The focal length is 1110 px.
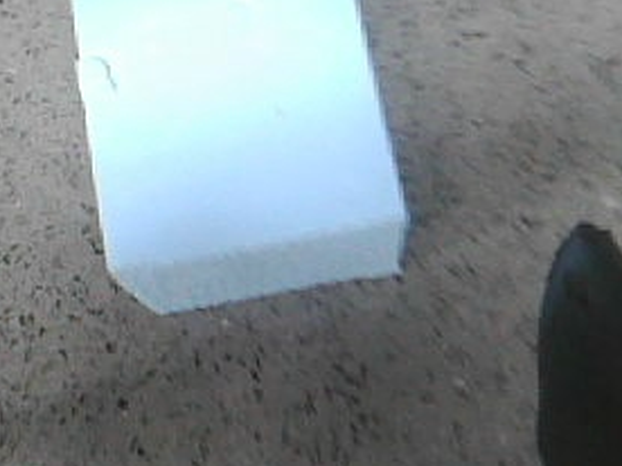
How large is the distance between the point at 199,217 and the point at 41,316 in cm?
7.6

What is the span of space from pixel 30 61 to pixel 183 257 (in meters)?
0.10

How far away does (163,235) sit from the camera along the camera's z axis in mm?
210

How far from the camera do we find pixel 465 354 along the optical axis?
262 millimetres

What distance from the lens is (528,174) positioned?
0.27m

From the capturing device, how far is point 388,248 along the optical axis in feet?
0.76

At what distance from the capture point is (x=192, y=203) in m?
0.21

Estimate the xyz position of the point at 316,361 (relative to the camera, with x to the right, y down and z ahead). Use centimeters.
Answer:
(0.1, 3.0, 26.3)

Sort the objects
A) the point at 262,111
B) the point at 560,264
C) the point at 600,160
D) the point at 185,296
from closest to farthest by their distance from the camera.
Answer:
the point at 560,264, the point at 262,111, the point at 185,296, the point at 600,160

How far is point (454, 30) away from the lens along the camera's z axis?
0.28 metres

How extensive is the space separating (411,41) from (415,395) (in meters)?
0.09

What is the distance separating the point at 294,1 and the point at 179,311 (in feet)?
0.28

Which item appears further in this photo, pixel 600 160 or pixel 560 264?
pixel 600 160

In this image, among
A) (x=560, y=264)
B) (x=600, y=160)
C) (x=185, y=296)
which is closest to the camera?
(x=560, y=264)

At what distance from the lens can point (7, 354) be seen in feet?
0.87

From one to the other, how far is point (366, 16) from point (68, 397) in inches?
4.66

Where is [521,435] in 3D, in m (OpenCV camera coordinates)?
(0.046, 0.045, 0.258)

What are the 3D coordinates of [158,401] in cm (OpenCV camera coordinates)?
(-3.6, 3.9, 26.2)

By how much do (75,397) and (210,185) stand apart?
0.08m

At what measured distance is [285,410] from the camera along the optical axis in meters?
0.26

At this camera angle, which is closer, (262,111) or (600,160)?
(262,111)

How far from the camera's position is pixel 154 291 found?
232 millimetres

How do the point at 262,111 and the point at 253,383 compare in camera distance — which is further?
the point at 253,383
